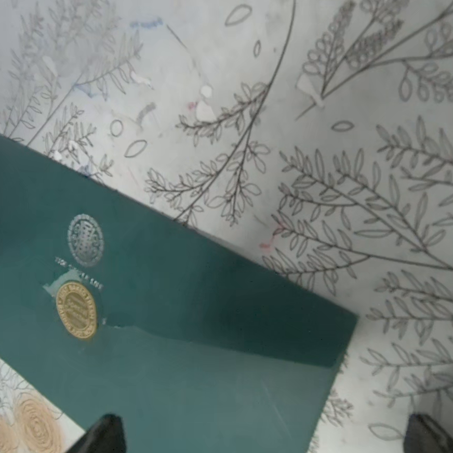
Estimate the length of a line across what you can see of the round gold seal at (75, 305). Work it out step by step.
Physical size ~ 2.5 cm
Edges: (64, 283), (91, 337)
Apparent size = sqrt((91 - 64)**2 + (337 - 283)**2) = 60 px
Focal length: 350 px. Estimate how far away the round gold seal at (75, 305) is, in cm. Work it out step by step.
Depth = focal length * physical size / apparent size = 350 * 2.5 / 60 = 14.6 cm
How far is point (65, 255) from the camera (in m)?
0.151
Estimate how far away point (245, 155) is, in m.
0.110
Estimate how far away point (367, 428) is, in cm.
10.6
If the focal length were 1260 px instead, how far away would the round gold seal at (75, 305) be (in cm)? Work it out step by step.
Depth = focal length * physical size / apparent size = 1260 * 2.5 / 60 = 52.5 cm
